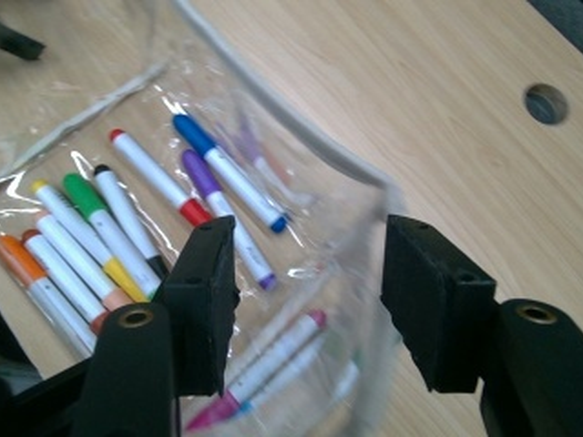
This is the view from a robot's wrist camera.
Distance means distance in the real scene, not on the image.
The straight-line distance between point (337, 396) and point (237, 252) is 13.5 cm.
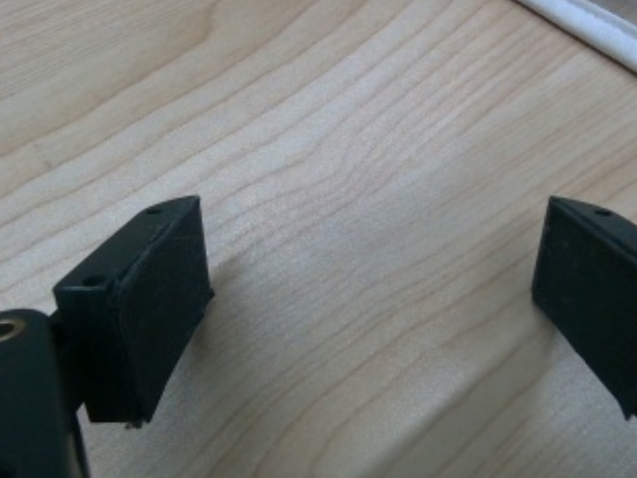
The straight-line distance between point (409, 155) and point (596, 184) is 5.0 cm.
